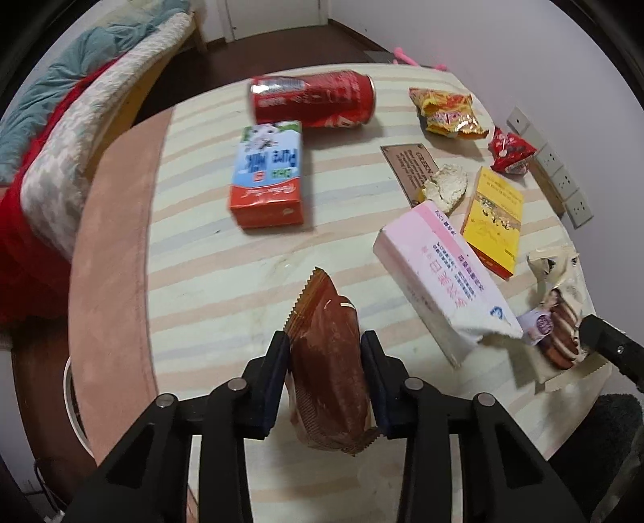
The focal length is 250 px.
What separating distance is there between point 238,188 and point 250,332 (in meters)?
0.10

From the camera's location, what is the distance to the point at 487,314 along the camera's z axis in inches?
5.09

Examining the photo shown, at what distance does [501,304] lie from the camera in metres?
0.13

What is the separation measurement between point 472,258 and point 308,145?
0.572ft

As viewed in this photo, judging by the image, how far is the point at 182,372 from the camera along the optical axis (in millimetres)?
149

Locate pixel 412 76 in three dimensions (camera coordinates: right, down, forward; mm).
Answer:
(137, -306, 274)

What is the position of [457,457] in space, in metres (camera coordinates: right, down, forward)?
(0.100, 0.138, 0.126)

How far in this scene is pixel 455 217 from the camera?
187mm

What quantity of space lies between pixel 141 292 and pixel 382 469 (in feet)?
0.76

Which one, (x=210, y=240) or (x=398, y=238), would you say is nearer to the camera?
(x=398, y=238)

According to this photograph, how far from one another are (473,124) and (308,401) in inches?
11.44

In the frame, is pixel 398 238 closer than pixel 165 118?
Yes

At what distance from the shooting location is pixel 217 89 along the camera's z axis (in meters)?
0.26

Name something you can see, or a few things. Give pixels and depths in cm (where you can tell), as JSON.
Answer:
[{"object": "small red packet", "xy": [511, 150], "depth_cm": 18.9}, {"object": "peel", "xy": [442, 184], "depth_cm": 19.0}, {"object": "yellow chip bag", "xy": [446, 112], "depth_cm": 20.7}, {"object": "yellow box", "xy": [493, 222], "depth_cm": 17.4}, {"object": "brown snack wrapper", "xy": [325, 362]}, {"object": "pink box", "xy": [438, 278], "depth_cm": 13.5}]

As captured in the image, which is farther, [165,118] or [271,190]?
[165,118]

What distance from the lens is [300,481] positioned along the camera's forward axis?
125 millimetres

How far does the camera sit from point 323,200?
0.19 m

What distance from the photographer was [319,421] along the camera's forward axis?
0.09 m
